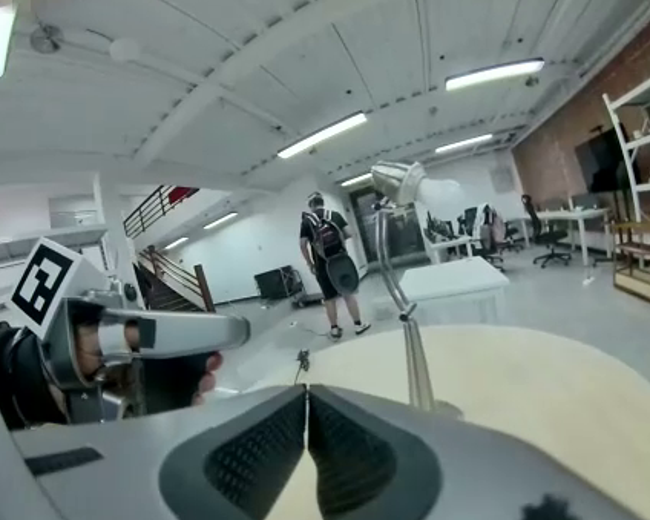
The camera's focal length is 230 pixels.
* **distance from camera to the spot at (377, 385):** 0.55 m
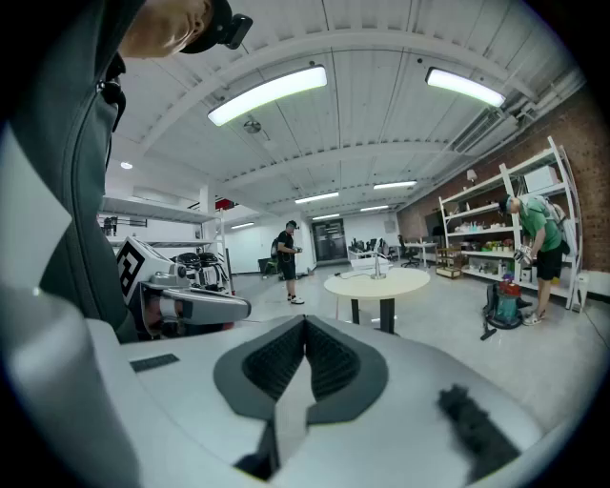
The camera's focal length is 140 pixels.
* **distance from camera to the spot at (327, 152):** 2.47 m
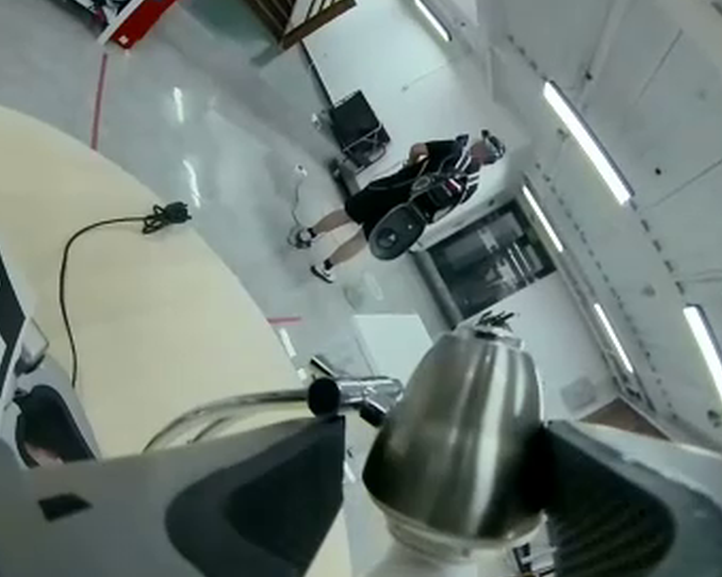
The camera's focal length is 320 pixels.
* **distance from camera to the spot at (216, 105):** 2.55 m
